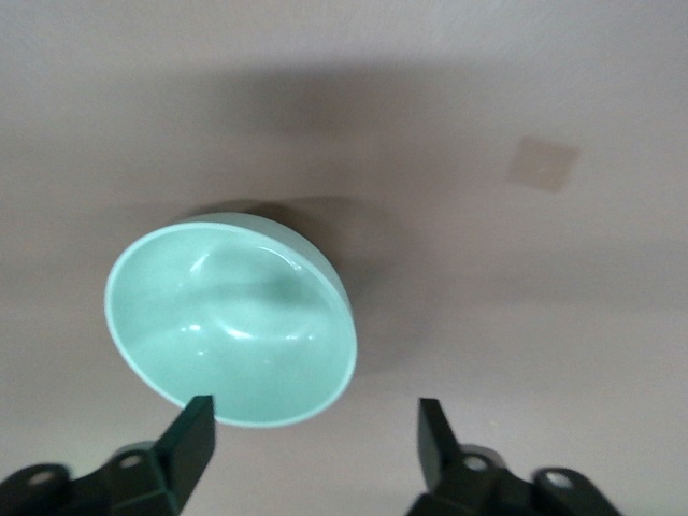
The depth of the spot at (330, 169) is 22 centimeters.
The spot at (125, 426) and the spot at (241, 341) are 18 centimeters apart.
The spot at (599, 243) lies at roughly 22 centimeters from the camera.
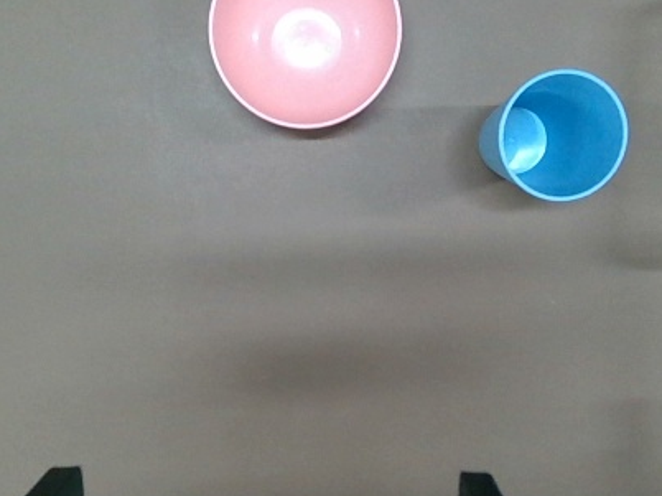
The depth of the spot at (544, 104) is 48 centimeters.
The spot at (307, 432) and the spot at (605, 308) are 27 centimeters apart.
The spot at (379, 417) lies at roughly 54 centimeters from the camera.
